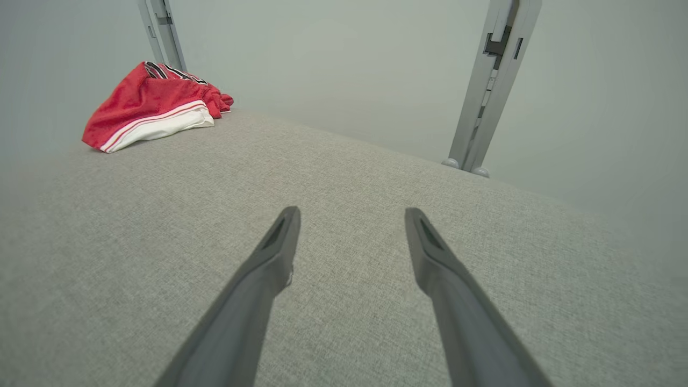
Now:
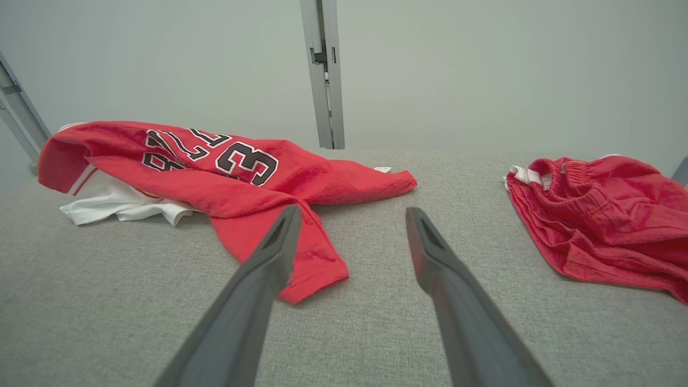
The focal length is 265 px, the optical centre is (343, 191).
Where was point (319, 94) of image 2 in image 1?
[475, 93]
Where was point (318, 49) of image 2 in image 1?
[497, 37]
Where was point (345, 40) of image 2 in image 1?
[543, 32]
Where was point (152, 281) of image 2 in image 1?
hidden
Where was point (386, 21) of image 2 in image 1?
[617, 18]
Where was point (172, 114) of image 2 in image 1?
[298, 77]
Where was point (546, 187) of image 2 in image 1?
out of view
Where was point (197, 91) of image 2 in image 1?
[330, 58]
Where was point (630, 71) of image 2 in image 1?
out of view
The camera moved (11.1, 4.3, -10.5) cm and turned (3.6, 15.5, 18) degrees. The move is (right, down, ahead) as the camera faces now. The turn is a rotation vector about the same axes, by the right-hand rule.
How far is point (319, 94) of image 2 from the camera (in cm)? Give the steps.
Match in image 1: (475, 93)
Lens distortion: small
With the camera's turn undone = (475, 93) rotated by (-3.6, -15.5, -18) degrees = (364, 96)
Shift in x = 364 - 319 = 45 px
Pixels from centre = 364 - 343 = 21 px
Depth = (focal length * move right - pixels from centre * move ahead) / shift = (265 * 11.1 - 21 * (-10.5)) / 45 = (2941.5 - (-220.5)) / 45 = 3162 / 45 = 70.3 cm
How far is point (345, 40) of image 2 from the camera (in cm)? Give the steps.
Match in image 1: (543, 32)
Lens distortion: too large to triangulate
Depth ~ 62.4 cm
